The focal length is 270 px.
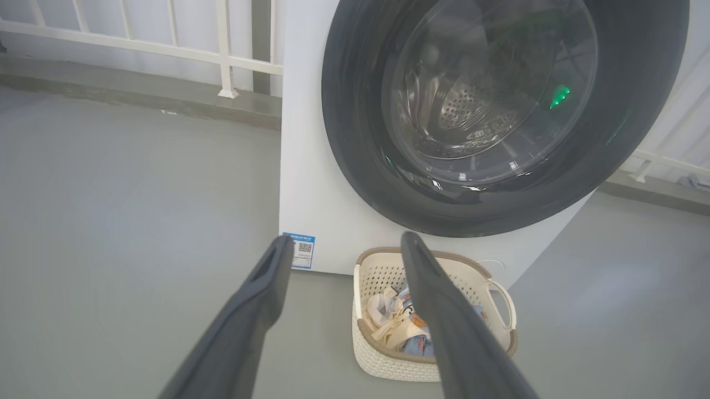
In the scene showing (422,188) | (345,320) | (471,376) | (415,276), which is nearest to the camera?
(471,376)

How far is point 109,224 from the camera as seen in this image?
620 mm

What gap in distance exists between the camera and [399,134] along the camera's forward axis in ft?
1.43

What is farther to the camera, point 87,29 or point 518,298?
point 87,29

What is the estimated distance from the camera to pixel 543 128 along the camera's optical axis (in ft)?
1.45

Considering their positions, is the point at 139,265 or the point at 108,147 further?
the point at 108,147

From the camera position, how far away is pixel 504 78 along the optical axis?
1.369 feet

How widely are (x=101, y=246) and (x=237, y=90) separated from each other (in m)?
0.79

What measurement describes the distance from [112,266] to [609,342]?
1124mm

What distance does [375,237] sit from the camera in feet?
1.79

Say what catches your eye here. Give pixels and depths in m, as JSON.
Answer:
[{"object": "door", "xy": [355, 149], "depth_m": 0.407}, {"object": "white railing", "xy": [222, 56], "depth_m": 0.995}]

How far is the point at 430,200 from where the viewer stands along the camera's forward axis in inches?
18.10

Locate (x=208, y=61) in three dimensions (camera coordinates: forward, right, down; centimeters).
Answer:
(102.6, -55.7, -51.1)

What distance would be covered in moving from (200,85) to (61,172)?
620 mm

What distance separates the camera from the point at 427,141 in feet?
1.57

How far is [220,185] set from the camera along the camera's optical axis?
81.1 cm

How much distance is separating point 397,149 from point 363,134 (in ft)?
0.23

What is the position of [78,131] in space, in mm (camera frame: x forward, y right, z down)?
(898, -947, -220)
